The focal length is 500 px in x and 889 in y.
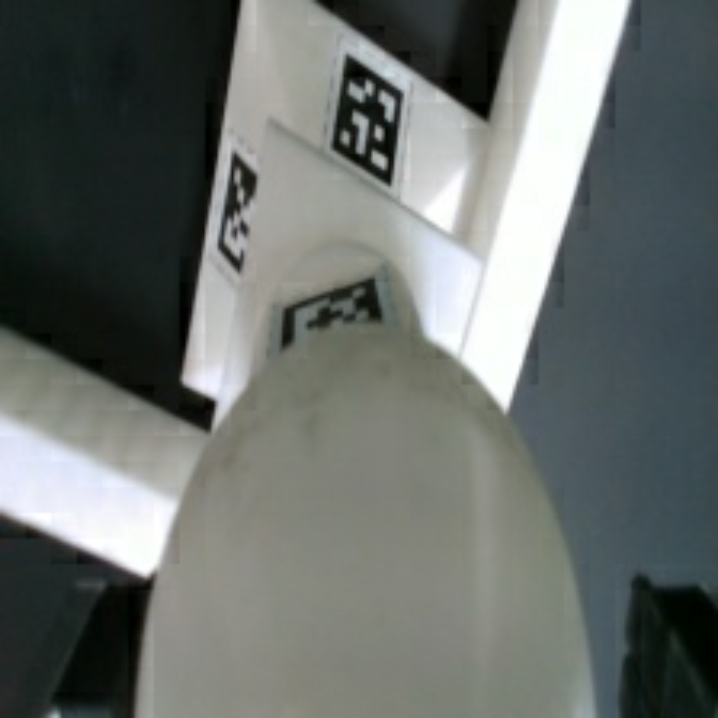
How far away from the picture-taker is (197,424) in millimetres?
197

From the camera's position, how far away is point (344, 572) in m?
0.057

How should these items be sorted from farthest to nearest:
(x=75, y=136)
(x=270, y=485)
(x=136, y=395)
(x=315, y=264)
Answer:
1. (x=136, y=395)
2. (x=75, y=136)
3. (x=315, y=264)
4. (x=270, y=485)

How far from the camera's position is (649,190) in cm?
19.4

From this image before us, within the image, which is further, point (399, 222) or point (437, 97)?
point (437, 97)

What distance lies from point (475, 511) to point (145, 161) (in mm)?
152

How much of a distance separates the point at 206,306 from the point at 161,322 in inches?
0.90

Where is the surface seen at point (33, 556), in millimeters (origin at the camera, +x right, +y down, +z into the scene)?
(-133, 46, 204)

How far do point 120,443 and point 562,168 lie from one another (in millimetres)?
154

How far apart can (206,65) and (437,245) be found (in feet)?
0.304

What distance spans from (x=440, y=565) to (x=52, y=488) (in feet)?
0.512

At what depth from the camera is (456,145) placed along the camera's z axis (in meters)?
0.169

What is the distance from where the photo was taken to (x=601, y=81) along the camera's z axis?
151 millimetres

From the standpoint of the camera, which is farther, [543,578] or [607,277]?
[607,277]

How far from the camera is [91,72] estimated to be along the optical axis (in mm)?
167

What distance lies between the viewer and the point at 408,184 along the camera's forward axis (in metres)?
0.165

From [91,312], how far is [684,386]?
0.236 meters

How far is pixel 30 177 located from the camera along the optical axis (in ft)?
0.565

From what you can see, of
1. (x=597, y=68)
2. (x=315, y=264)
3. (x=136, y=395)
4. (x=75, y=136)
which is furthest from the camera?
(x=136, y=395)

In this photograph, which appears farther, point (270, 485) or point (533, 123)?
point (533, 123)

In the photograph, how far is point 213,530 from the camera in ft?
0.205

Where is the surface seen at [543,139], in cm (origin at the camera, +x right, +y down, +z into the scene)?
(5.4, -3.6, 15.3)

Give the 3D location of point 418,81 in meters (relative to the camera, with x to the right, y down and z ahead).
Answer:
(0.018, -0.051, 0.168)
